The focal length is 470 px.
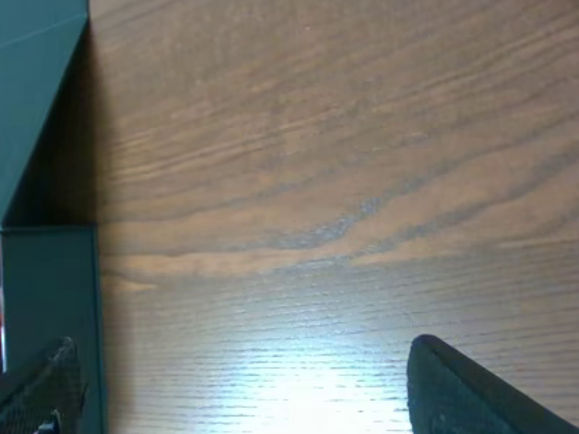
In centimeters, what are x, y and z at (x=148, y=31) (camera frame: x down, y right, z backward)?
(-13.5, -10.2, -32.7)

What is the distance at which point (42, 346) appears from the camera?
0.300m

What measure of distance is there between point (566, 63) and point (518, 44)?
0.023 m

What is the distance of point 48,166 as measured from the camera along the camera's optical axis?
14.52 inches

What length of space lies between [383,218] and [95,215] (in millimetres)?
218

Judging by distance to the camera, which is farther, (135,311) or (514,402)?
(135,311)

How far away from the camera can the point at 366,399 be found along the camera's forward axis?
0.273m

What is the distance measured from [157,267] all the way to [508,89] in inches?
9.44

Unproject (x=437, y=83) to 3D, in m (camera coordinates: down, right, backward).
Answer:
(-0.070, 0.077, -0.254)

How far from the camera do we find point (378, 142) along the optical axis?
266 mm

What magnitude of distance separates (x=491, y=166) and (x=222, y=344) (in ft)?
0.627

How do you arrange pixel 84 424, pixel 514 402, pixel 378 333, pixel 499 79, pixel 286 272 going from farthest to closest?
pixel 84 424 → pixel 286 272 → pixel 378 333 → pixel 499 79 → pixel 514 402

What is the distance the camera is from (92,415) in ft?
1.101

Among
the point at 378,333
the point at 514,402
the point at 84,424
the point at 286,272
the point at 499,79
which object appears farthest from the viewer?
the point at 84,424

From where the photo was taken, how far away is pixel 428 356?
0.090m

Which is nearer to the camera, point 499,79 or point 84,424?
point 499,79

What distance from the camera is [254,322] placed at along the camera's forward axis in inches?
11.77

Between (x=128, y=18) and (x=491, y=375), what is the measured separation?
1.125 feet

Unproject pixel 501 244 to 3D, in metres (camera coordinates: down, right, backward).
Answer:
(0.013, 0.103, -0.245)

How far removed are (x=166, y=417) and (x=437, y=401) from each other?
287 millimetres

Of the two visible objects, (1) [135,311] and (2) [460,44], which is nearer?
(2) [460,44]

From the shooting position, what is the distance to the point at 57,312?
1.024 ft

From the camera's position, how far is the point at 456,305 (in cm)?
25.4
